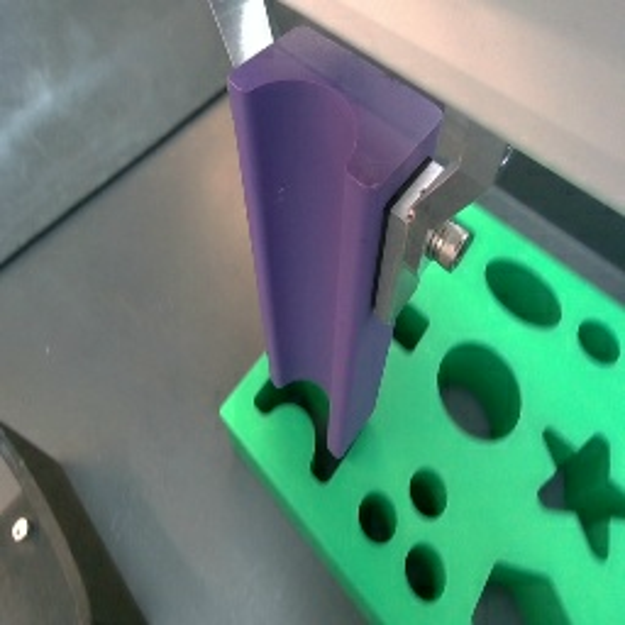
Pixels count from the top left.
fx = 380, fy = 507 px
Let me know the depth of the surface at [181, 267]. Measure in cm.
approx. 35.2 cm
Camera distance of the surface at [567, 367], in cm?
approx. 24.5 cm
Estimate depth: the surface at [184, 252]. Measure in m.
approx. 0.359 m
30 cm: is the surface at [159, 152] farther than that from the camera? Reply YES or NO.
YES
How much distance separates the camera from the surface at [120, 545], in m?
approx. 0.253 m
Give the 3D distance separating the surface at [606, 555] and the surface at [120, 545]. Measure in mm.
approx. 289 mm
